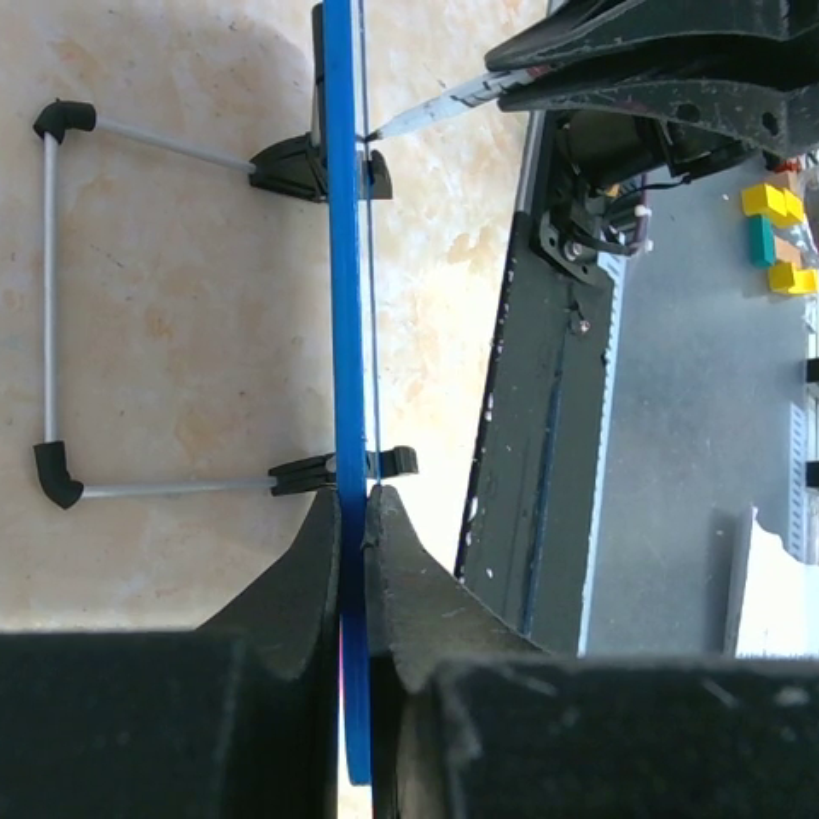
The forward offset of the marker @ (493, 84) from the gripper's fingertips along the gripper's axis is 0.201 m.
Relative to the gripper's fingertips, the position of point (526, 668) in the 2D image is lower.
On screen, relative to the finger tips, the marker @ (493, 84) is higher.
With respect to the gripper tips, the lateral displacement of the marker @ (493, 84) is 0.053 m to the right.
